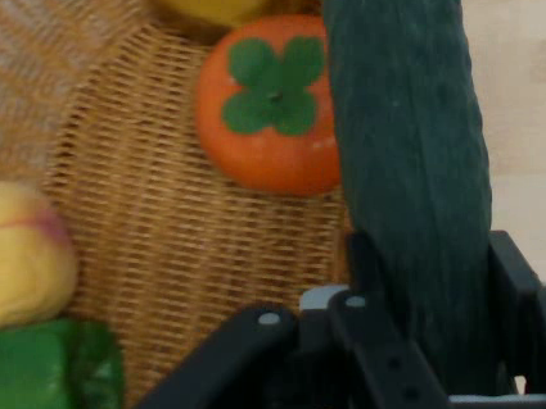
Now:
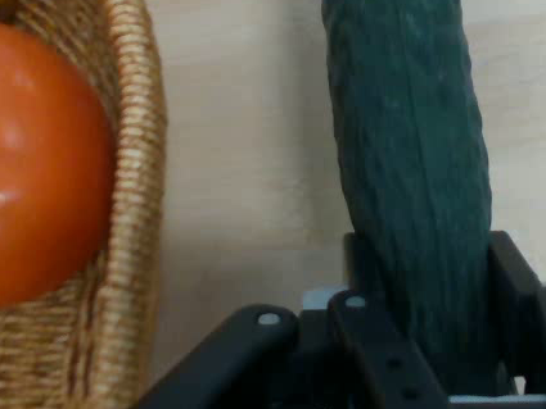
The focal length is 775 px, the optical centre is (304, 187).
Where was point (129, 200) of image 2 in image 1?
hidden
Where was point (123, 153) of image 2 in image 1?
hidden
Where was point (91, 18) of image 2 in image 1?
hidden
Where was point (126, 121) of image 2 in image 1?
hidden
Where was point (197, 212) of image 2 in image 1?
hidden
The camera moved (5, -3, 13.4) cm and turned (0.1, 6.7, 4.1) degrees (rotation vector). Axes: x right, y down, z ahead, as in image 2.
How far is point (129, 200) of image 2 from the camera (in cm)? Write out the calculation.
In image 1: hidden, so can't triangulate
Depth ≈ 20.2 cm
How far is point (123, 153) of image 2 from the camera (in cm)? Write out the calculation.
In image 1: hidden, so can't triangulate
Depth ≈ 20.6 cm
